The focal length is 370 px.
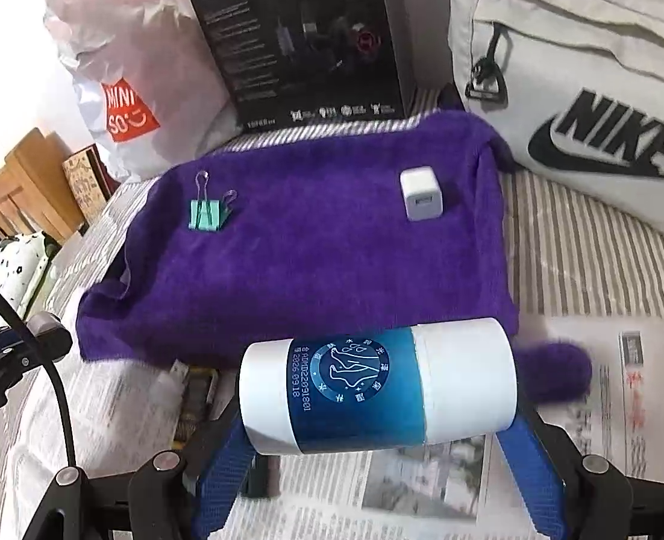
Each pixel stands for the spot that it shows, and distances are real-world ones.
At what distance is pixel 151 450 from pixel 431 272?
233 millimetres

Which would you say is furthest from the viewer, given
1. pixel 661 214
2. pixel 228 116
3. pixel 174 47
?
pixel 228 116

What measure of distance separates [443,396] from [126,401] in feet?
0.87

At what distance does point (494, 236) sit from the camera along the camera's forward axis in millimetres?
205

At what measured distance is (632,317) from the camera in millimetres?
169

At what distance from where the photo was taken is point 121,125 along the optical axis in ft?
1.23

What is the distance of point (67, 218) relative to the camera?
783 mm

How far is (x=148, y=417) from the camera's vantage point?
0.24 m

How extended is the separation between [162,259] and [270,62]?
0.780 feet

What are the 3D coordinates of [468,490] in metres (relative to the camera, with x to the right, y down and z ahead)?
(0.066, 0.111, 0.153)

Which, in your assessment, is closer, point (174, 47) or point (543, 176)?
point (543, 176)

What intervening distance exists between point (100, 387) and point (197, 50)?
14.72 inches

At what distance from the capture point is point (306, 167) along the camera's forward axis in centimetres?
33.9

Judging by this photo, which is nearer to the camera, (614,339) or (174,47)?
(614,339)

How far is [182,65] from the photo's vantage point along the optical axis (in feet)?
1.18

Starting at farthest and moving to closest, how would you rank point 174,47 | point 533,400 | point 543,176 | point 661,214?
point 174,47 > point 543,176 > point 661,214 > point 533,400

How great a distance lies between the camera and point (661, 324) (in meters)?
0.16

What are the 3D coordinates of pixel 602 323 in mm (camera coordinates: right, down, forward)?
(159, 30, 175)

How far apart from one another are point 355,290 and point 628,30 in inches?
10.76

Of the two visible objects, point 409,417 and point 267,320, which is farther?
point 267,320

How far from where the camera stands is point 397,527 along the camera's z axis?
152 millimetres

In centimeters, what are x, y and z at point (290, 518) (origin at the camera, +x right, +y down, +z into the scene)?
(-2.7, 13.4, 16.9)

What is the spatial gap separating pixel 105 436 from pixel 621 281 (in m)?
0.40
